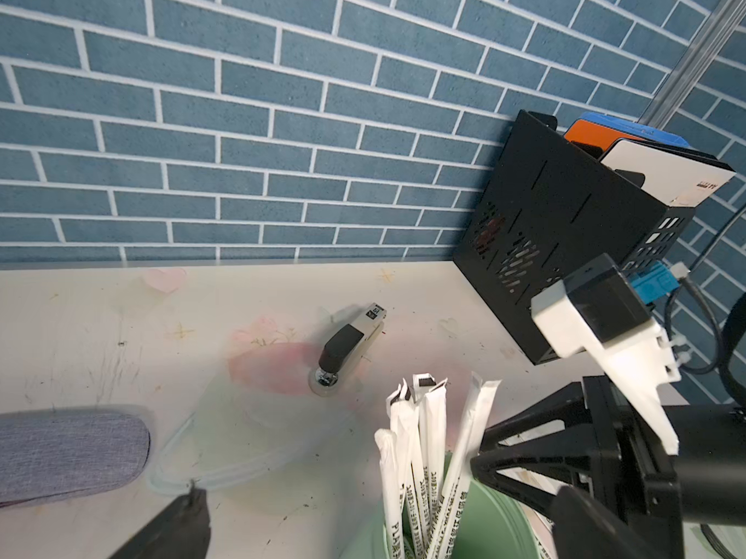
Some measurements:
(1) Horizontally speaking, is the grey pouch at 12,456 right of the tool tip?
Solution: Nope
(2) Is the stapler at 348,344 to the gripper's left or to its right?
Solution: Left
(3) Approach-axis distance from fingertips to the grey pouch at 12,456, please. No need to be exact.
Solution: Approx. 141 mm
